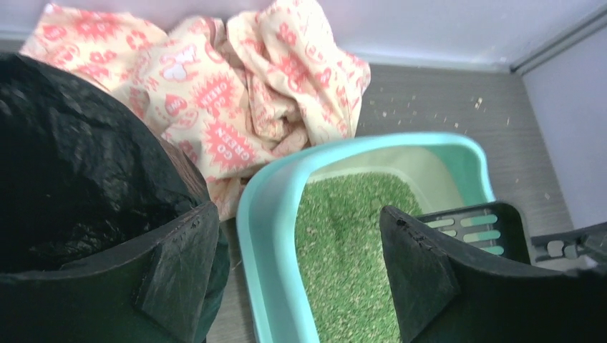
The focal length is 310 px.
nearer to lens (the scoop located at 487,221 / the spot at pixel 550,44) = the scoop located at 487,221
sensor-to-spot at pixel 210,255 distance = 134 mm
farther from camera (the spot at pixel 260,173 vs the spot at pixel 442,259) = the spot at pixel 260,173
